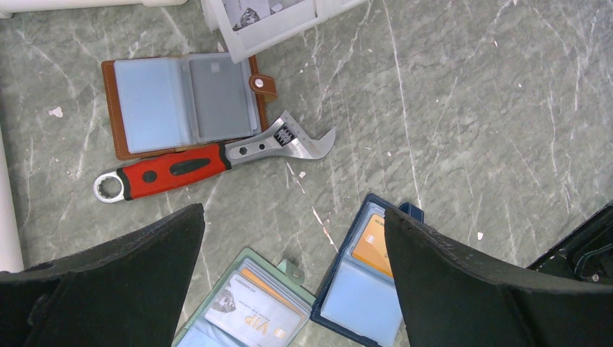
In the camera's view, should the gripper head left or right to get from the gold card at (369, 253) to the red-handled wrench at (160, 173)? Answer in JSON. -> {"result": "left"}
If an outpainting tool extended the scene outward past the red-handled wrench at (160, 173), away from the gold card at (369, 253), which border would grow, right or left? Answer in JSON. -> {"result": "left"}
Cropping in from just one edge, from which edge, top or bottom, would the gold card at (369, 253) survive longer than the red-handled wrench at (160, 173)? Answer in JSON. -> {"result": "top"}
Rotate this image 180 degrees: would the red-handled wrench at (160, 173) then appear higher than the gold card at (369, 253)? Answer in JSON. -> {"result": "no"}
